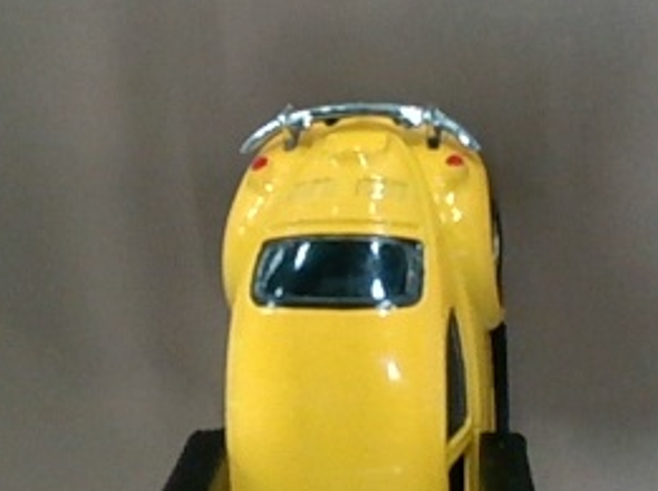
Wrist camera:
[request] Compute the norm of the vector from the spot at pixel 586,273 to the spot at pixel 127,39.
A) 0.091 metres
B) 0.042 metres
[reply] A)
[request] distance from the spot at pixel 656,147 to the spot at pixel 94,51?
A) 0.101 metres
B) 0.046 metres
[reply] A)
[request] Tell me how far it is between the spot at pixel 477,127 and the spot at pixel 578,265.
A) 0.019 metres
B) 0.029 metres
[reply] B)
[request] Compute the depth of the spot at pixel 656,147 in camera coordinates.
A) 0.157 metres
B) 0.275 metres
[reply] A)
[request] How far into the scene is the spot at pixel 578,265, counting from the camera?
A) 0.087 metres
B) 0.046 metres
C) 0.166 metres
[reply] C)
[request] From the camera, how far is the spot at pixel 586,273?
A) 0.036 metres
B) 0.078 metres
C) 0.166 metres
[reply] C)
